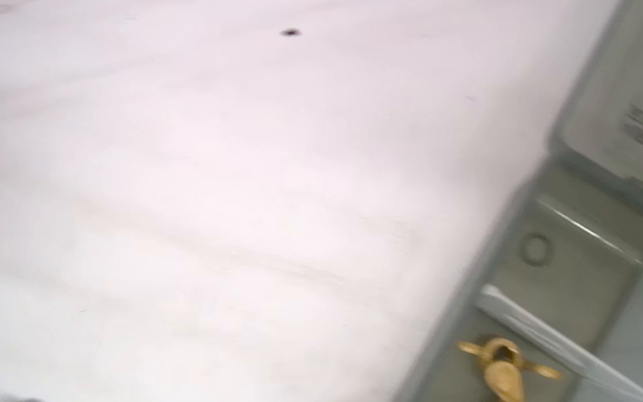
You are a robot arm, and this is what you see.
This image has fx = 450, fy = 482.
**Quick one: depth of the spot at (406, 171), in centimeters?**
24.0 centimeters.

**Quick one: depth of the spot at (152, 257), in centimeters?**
23.9 centimeters.

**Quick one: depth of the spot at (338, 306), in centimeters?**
22.8 centimeters.

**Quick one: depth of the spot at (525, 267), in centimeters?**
22.5 centimeters.

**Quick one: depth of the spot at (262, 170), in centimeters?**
24.5 centimeters.

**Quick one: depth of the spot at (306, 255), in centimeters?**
23.4 centimeters.

